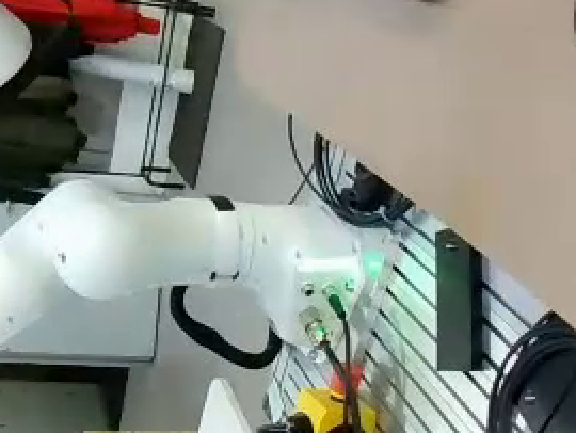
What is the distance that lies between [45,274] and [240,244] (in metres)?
0.234

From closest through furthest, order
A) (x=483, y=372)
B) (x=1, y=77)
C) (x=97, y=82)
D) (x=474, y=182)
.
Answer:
(x=474, y=182) < (x=483, y=372) < (x=1, y=77) < (x=97, y=82)

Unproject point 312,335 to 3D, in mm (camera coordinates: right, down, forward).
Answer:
(32, 148, 959)

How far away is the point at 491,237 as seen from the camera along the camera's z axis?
1.789 feet

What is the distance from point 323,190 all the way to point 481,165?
18.33 inches

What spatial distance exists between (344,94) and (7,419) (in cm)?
457.5

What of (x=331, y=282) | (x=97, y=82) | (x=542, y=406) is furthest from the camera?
(x=97, y=82)

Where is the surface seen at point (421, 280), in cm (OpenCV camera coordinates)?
(15.3, 7.1, 87.6)

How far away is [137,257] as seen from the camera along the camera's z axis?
0.855 m

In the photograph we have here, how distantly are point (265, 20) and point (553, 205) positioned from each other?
1.926ft

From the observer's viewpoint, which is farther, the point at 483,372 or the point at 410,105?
the point at 483,372

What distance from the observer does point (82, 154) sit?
457.8 centimetres

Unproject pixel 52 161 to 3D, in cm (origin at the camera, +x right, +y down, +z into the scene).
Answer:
(-135.1, -33.6, 432.8)

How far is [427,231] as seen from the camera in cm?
87.2

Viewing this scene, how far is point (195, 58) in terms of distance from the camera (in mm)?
4446

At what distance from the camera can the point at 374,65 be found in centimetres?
72.0

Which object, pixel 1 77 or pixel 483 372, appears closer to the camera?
pixel 483 372

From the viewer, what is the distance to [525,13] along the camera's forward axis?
52.0 cm

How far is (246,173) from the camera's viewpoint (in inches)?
143.13

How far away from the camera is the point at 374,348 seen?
95.4 cm

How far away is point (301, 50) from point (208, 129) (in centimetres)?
339.4

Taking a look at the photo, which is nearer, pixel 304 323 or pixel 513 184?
pixel 513 184

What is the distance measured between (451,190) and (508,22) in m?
0.138
